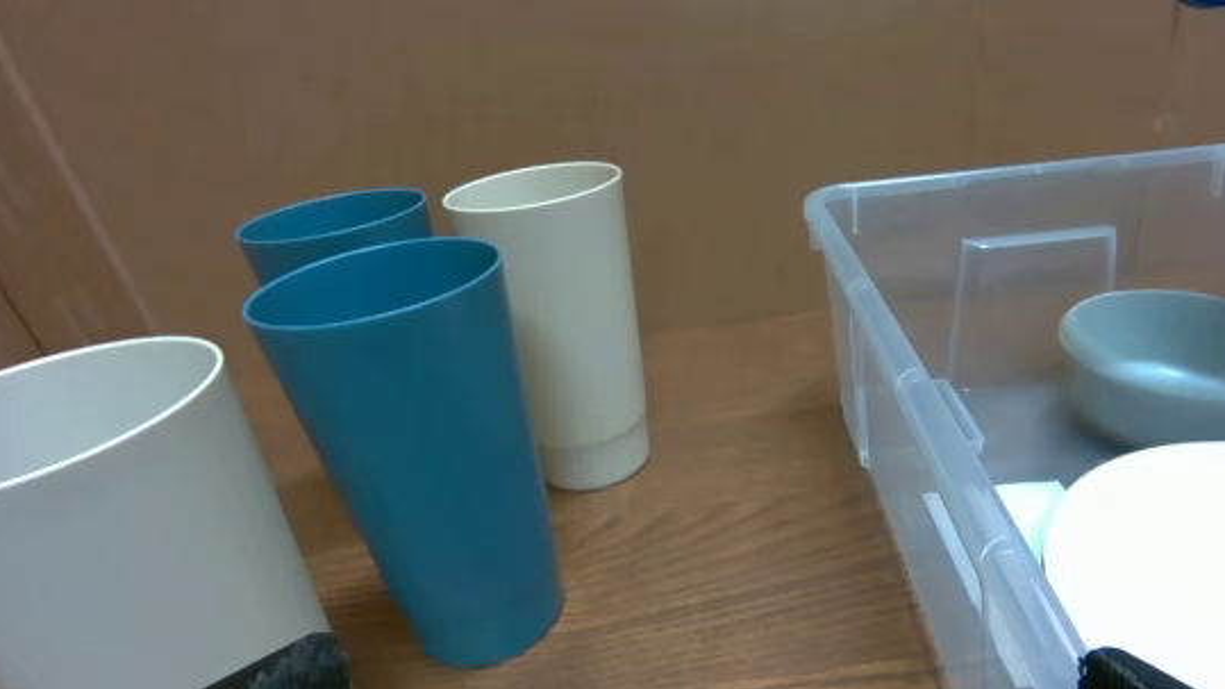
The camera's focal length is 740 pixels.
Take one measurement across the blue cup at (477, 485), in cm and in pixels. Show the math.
True span ≈ 17.9 cm
Opposite edges: (353, 253), (552, 624)
Span in pixels = sqrt((552 - 353)^2 + (624 - 253)^2) = 421 px
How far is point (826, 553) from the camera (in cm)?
36.1
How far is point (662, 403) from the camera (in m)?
0.510
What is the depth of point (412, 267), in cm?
30.5
